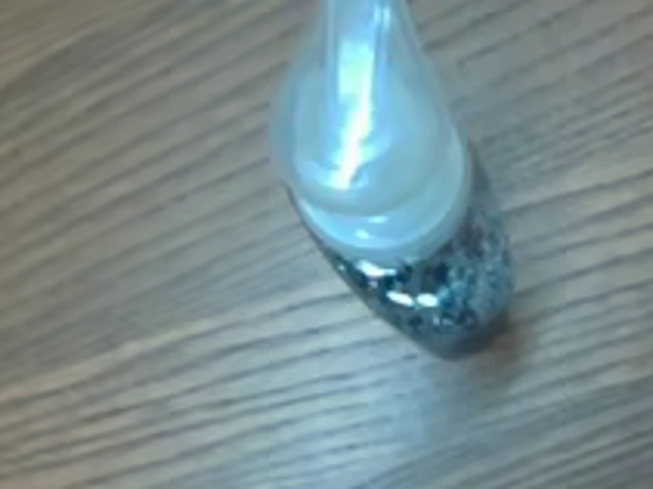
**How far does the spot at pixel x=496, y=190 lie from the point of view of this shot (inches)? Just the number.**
14.0

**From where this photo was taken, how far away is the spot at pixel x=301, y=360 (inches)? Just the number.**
14.0

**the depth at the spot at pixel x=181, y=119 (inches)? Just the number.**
14.9

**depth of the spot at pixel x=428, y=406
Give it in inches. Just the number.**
13.7

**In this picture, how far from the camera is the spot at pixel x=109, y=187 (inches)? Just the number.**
14.9

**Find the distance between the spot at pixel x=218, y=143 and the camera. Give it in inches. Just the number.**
14.7

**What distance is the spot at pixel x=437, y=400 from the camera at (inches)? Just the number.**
13.7

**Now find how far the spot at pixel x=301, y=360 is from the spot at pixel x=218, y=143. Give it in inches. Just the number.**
3.4

